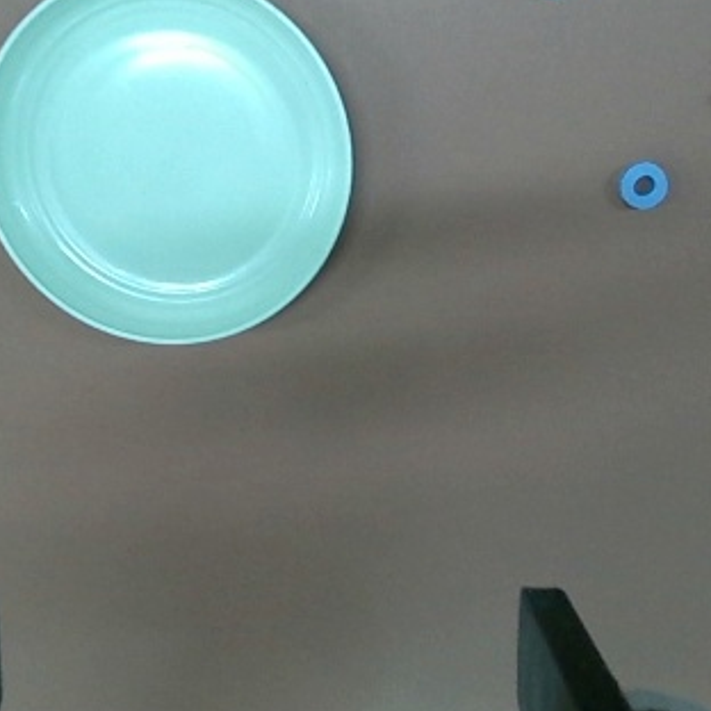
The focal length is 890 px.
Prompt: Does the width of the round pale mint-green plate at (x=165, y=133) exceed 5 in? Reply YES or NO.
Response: YES.

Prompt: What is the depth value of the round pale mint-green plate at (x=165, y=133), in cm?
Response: ~47.4 cm.

